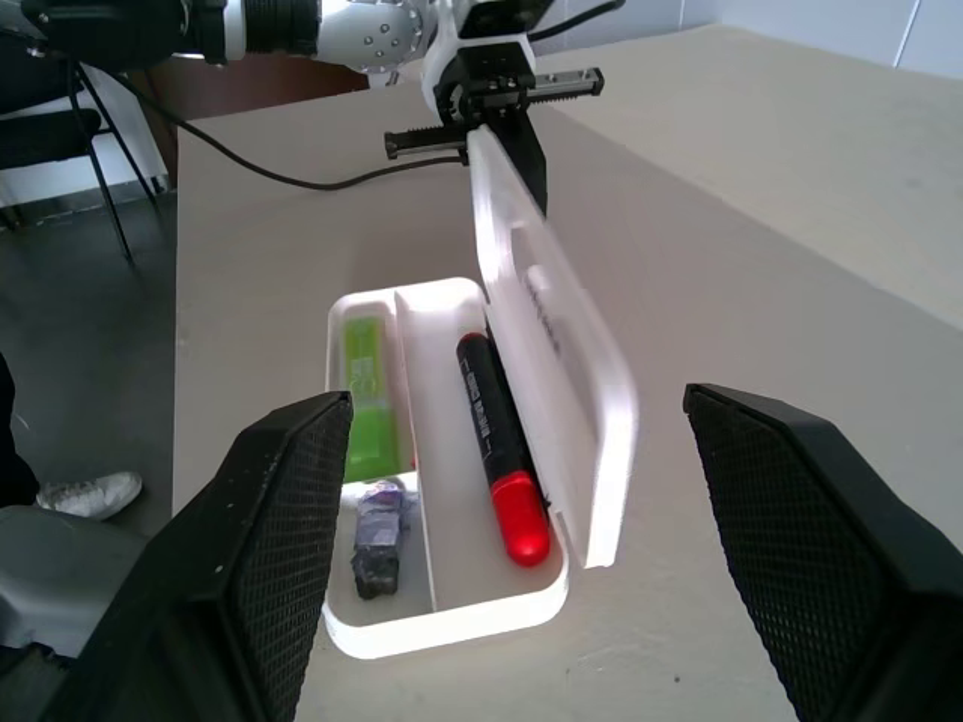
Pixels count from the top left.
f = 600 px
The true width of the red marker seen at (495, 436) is 2 centimetres.
